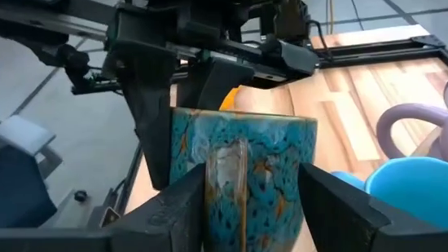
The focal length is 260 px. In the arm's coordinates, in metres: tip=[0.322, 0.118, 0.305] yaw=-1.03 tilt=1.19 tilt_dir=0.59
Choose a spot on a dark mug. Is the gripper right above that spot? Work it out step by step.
Dark mug: pixel (270, 170)
Where the gripper would land: (256, 171)
Offset right in the image ≈ 0.006 m
Offset up in the image ≈ -0.004 m
Image right, in the arm's axes = (cos(yaw), sin(yaw)) = (cos(-1.03), sin(-1.03)) = (0.515, -0.857)
Image up, in the arm's axes = (-sin(yaw), cos(yaw)) = (0.857, 0.515)
Move = offset right · image right + offset up · image up = 0.006 · (0.515, -0.857) + (-0.004) · (0.857, 0.515) = (0.000, -0.007) m
New position = tip + move = (0.322, 0.118) + (0.000, -0.007) = (0.322, 0.111) m
Length of the move = √(0.000² + (-0.007)²) = 0.007 m
Lined up (within 0.02 m)? 0.007 < 0.02, so yes
